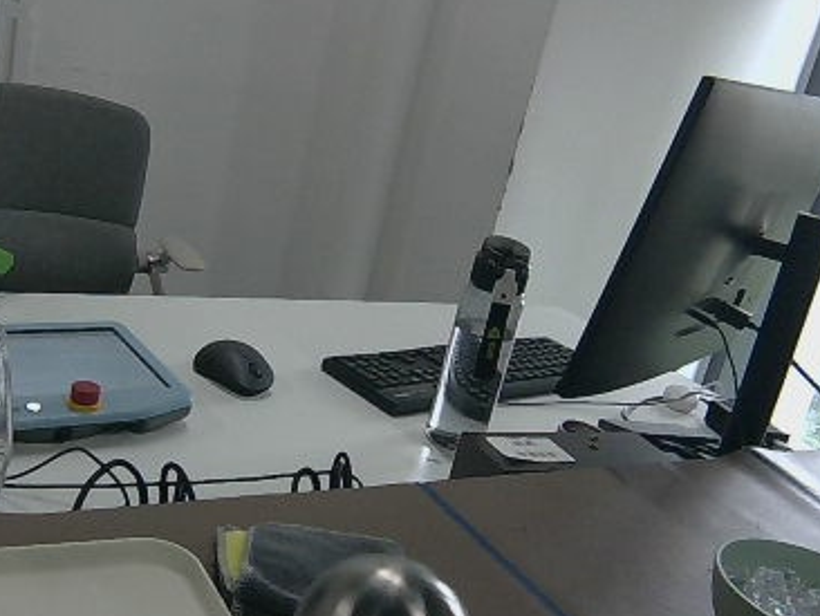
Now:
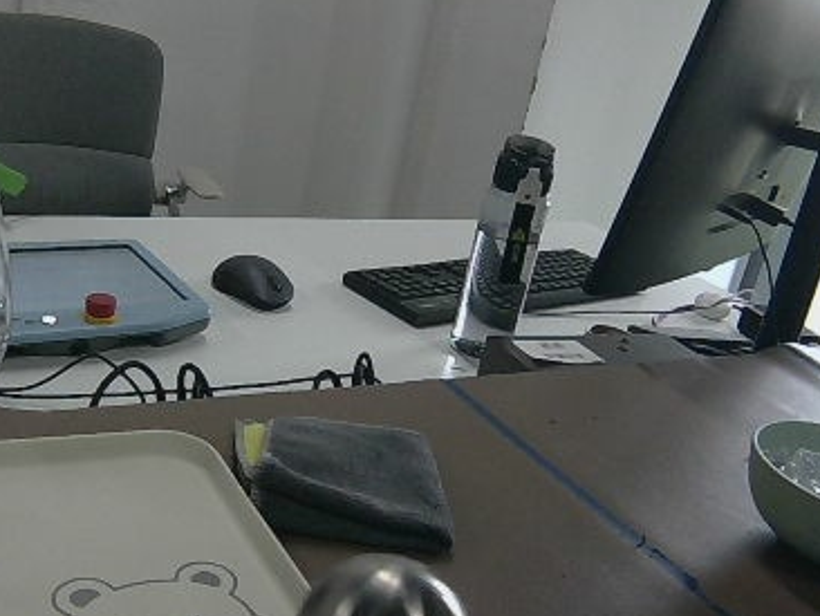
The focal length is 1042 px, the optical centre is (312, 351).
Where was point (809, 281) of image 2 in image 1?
[773, 386]
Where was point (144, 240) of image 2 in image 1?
[128, 322]
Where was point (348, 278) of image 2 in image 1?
[327, 364]
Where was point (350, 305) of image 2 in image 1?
[329, 392]
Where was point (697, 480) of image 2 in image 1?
[663, 592]
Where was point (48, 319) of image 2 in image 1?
[32, 406]
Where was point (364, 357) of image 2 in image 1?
[341, 456]
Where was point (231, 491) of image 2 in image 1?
[213, 602]
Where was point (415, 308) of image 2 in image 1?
[392, 397]
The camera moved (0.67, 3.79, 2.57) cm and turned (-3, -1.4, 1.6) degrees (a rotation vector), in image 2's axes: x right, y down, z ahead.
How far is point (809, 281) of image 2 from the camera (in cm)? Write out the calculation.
In image 1: (773, 386)
Lens distortion: small
Without the rotation = (773, 386) rotated by (3, 1.4, -1.6) degrees = (804, 318)
Shift in y = 318 − 281 = 37 px
Pixels from centre = 318 − 351 = -33 px
Depth = (focal length × move down − pixels from centre × move ahead) ÷ shift = (1042 × 3.79 − (-33) × 2.57) ÷ 37 = (3949.18 − (-84.81)) ÷ 37 = 4033.99 ÷ 37 = 109.0 cm
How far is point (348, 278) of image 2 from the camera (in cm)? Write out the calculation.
In image 1: (327, 364)
Lens distortion: small
Without the rotation = (327, 364) rotated by (3, 1.4, -1.6) degrees = (352, 309)
Shift in y = 309 − 278 = 31 px
Pixels from centre = 309 − 351 = -42 px
Depth = (focal length × move down − pixels from centre × move ahead) ÷ shift = (1042 × 3.79 − (-42) × 2.57) ÷ 31 = (3949.18 − (-107.94)) ÷ 31 = 4057.12 ÷ 31 = 130.9 cm
